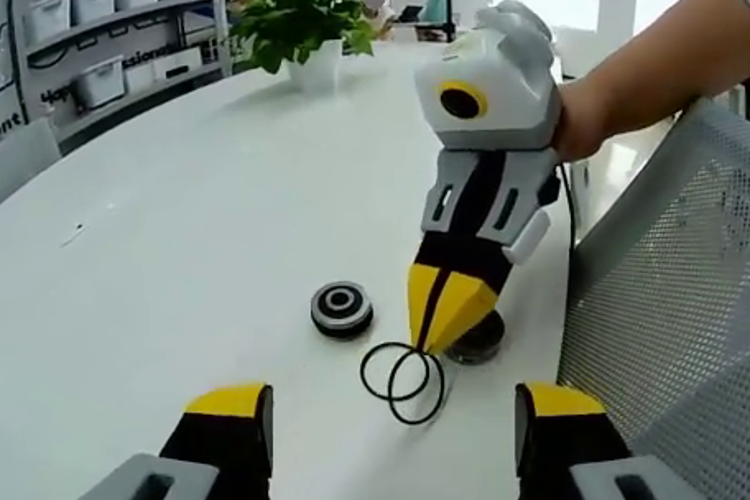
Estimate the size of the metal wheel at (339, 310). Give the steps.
Actual span ≈ 4.2 cm
Endpoints: (311, 310), (372, 310)
Span in the image = 372 - 311 = 61 px
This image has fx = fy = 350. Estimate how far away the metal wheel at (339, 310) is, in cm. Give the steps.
Depth = focal length × actual span / span in the image = 350 × 4.2 / 61 = 24.1 cm
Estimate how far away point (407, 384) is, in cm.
20.5
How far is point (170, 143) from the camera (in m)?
0.574
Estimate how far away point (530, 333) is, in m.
0.236
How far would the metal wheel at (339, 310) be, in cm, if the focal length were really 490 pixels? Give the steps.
Depth = focal length × actual span / span in the image = 490 × 4.2 / 61 = 33.7 cm
